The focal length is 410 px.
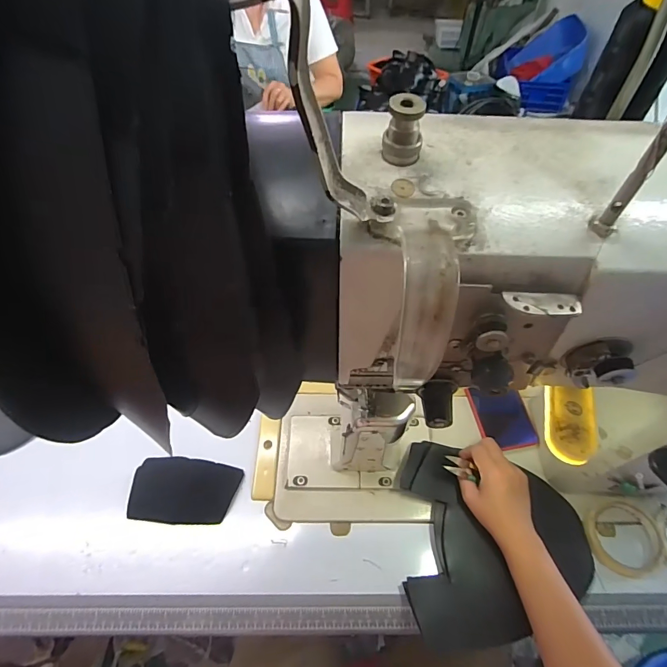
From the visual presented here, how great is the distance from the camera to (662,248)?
0.615ft

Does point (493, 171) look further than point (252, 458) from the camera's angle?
No

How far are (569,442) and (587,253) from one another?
0.147 meters

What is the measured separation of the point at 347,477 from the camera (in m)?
0.535

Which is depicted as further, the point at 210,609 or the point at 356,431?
the point at 210,609

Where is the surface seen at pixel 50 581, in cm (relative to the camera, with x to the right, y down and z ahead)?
(-32.2, 28.5, 47.4)

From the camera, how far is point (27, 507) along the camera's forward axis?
536 mm

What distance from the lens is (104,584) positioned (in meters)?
0.472

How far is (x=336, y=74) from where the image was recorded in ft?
4.887

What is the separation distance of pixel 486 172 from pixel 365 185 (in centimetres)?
6.2

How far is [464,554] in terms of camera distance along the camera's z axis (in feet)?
1.530

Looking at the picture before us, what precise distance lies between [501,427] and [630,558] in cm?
21.8

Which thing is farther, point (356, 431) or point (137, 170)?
point (356, 431)

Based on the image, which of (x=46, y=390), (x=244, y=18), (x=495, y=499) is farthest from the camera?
(x=244, y=18)

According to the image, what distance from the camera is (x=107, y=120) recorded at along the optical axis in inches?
4.10

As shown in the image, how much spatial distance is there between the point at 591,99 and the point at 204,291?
1.076 feet

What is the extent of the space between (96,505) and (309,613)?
0.304 metres

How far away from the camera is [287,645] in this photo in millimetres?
573

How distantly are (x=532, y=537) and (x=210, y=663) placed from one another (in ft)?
2.950

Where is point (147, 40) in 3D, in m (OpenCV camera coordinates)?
(-0.044, -0.070, 0.107)

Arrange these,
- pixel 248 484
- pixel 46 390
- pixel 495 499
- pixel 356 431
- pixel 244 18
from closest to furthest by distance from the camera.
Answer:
pixel 46 390
pixel 356 431
pixel 495 499
pixel 248 484
pixel 244 18

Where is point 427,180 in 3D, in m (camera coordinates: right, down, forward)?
(0.047, -0.074, 0.203)

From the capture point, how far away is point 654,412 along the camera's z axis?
1.184ft
